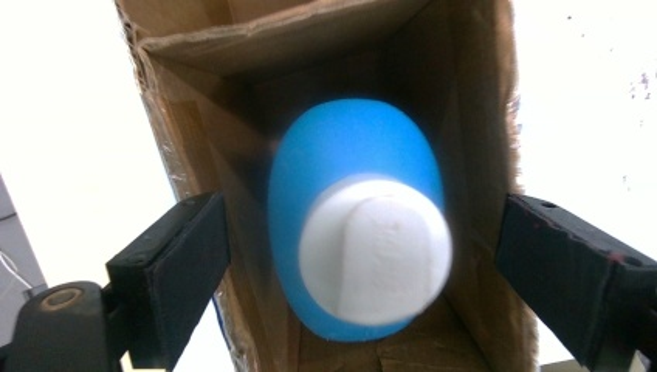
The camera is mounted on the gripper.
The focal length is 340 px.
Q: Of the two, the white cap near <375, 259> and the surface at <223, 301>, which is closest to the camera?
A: the white cap near <375, 259>
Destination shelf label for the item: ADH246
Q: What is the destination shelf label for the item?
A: Shelf label ADH246
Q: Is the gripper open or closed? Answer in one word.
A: Open
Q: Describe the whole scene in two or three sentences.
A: A blue bottle with a white cap sits inside a brown cardboard box, seen from above. The box rests on a bright white surface, and dark gripper fingers reach in from the left and right edges of the photo.
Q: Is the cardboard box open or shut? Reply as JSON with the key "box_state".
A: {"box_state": "open"}
